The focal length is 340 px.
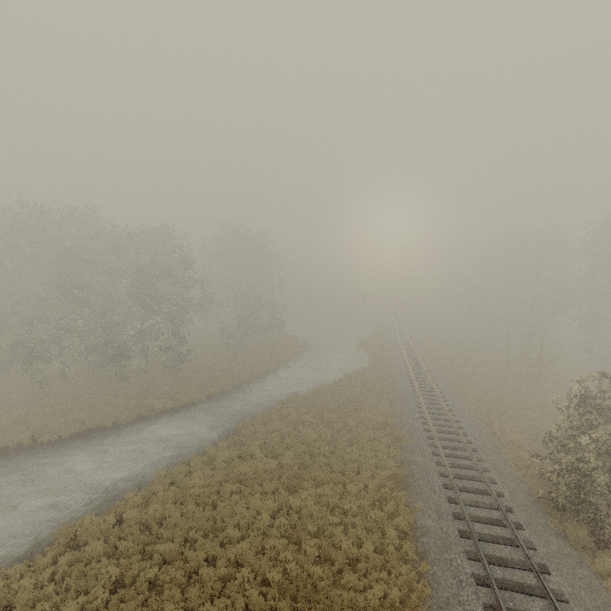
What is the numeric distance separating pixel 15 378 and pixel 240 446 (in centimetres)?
2642

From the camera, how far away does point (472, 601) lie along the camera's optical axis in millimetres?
10384

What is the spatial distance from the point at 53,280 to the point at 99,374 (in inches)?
433

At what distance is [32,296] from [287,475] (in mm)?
29369

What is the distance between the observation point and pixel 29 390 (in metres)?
28.2

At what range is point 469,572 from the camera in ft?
37.2

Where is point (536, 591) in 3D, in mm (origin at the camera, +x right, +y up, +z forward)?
(7060, -8778, 10711)

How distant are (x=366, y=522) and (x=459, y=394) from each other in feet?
60.4

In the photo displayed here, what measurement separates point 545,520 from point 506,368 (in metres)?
26.9

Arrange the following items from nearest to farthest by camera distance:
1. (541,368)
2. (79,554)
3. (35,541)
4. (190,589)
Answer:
1. (190,589)
2. (79,554)
3. (35,541)
4. (541,368)

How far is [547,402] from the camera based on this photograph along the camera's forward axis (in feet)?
92.3

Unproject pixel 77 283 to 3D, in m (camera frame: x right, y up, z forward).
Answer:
(-19.59, 1.83, 28.10)

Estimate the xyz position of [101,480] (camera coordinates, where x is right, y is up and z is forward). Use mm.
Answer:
(-10435, -8946, 16928)

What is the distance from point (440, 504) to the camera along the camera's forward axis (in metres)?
14.8

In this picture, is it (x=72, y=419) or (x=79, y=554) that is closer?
(x=79, y=554)

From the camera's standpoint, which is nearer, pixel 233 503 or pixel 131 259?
pixel 233 503

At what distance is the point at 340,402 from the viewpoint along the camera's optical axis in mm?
27495

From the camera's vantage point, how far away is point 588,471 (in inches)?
517

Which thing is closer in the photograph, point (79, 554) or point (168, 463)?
point (79, 554)

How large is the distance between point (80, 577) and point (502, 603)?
521 inches

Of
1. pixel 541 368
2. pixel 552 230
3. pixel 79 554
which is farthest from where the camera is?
pixel 552 230

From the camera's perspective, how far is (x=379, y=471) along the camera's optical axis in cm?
1738
